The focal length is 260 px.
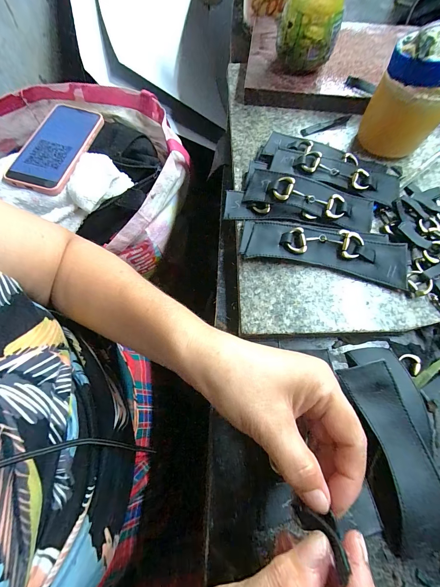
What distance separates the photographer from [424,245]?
0.843 feet

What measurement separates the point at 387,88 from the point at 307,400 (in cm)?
31.7

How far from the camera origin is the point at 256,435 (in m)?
0.15

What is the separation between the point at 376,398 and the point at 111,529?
0.26 meters

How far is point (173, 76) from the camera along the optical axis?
107.7 centimetres

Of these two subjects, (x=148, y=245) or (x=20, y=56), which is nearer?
(x=148, y=245)

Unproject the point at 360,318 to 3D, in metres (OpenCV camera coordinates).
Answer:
(0.129, 0.023, 0.242)

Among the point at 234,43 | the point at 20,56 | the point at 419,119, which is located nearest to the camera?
the point at 419,119

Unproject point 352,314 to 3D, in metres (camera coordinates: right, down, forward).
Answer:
(0.122, 0.019, 0.243)

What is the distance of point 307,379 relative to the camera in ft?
0.51

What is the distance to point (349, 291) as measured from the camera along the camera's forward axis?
0.25 m

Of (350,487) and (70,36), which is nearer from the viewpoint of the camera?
(350,487)

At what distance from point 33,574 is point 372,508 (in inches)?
10.06

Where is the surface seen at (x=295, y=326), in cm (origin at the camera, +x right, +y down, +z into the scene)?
(6.9, 3.0, 24.0)

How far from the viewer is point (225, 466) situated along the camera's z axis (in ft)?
0.69

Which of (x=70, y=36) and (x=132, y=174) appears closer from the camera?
(x=132, y=174)

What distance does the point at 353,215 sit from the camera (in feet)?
0.89

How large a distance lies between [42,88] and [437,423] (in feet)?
2.23

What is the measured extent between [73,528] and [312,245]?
0.32 m

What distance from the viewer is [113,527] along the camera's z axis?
23.8 cm

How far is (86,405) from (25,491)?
0.251 feet

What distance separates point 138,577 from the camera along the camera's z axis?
0.27 metres

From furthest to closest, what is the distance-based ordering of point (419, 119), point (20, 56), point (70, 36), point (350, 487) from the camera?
1. point (70, 36)
2. point (20, 56)
3. point (419, 119)
4. point (350, 487)
